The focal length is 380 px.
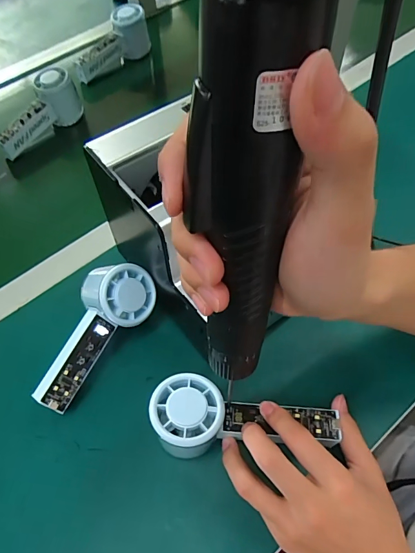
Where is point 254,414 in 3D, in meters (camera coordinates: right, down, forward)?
(0.038, 0.114, 0.300)

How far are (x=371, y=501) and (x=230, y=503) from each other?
11.0 centimetres

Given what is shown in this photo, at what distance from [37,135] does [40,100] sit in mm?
48

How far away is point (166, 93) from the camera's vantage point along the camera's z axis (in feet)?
2.543

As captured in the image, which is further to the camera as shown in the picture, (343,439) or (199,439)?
(343,439)

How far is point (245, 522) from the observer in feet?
0.935

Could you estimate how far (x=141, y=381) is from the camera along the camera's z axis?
362 mm

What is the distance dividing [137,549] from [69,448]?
0.340 feet

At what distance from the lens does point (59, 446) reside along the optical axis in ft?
1.061

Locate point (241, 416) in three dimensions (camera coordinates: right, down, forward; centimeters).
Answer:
(2.7, 11.3, 29.3)

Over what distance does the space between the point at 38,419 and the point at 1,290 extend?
0.167m

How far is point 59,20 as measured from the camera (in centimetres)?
85.6

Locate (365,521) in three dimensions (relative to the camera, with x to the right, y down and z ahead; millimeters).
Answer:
(108, 167, 243)

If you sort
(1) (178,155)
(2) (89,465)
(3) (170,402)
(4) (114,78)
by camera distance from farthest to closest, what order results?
(4) (114,78) > (2) (89,465) > (3) (170,402) > (1) (178,155)

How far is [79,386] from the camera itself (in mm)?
338

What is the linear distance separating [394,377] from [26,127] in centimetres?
58.1

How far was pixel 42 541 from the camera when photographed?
28.3 centimetres

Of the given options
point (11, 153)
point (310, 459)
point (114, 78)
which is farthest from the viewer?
point (114, 78)

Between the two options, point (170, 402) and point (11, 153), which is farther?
point (11, 153)

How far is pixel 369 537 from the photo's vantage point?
241 millimetres

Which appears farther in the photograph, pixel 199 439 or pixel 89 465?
pixel 89 465

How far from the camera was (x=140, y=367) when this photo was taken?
14.55 inches

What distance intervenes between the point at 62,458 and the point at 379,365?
302 mm
